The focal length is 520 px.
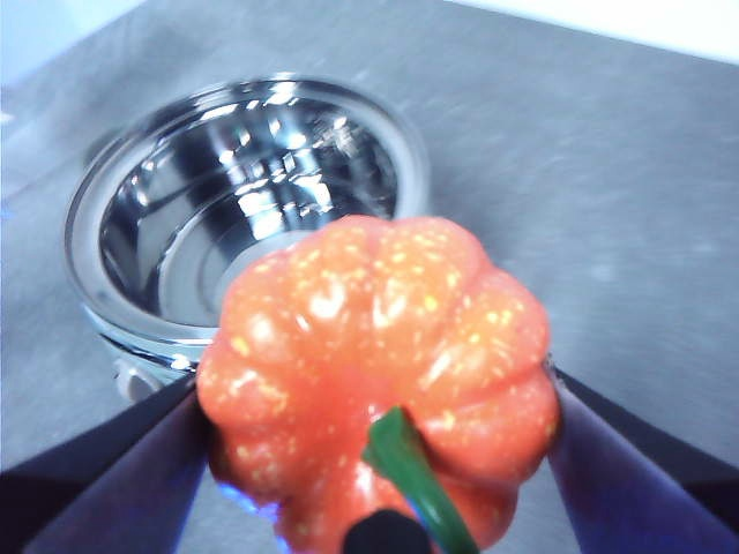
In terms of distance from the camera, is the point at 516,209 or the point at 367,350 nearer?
the point at 367,350

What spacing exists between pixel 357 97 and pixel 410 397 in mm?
341

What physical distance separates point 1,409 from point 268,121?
1.043 feet

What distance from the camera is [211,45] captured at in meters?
0.722

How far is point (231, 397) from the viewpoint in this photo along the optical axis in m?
0.094

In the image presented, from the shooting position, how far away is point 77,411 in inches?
16.28

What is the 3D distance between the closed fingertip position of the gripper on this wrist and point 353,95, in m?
0.311

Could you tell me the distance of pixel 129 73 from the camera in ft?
2.300

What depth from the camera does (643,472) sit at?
74 millimetres

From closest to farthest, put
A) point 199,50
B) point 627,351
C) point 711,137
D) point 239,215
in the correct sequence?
point 627,351
point 239,215
point 711,137
point 199,50

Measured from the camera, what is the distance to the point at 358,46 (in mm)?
682

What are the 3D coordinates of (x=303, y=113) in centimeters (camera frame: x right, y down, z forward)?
(-6.1, -13.0, 41.7)

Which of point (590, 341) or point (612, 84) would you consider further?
point (612, 84)

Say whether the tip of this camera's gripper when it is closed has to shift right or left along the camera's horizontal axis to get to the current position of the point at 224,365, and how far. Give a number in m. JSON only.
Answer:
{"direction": "left", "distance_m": 0.029}

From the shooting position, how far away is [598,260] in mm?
444

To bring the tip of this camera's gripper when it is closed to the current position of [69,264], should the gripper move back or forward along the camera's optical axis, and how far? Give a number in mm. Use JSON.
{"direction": "forward", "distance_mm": 193}

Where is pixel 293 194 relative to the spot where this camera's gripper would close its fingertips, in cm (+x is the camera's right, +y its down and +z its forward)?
(-7.5, -9.8, 32.8)

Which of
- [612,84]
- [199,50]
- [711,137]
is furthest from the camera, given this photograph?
[199,50]

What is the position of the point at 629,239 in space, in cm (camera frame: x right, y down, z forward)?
(21.7, -3.1, 45.3)

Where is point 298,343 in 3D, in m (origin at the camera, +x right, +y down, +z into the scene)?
(-0.015, 0.013, 0.096)

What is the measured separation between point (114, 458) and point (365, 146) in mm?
351

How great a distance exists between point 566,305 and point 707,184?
0.632ft

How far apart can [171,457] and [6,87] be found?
841mm

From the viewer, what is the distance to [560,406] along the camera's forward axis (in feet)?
0.333

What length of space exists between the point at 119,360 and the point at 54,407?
0.151 meters

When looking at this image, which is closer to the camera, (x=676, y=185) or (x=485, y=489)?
(x=485, y=489)

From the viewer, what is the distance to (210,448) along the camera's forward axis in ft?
0.343
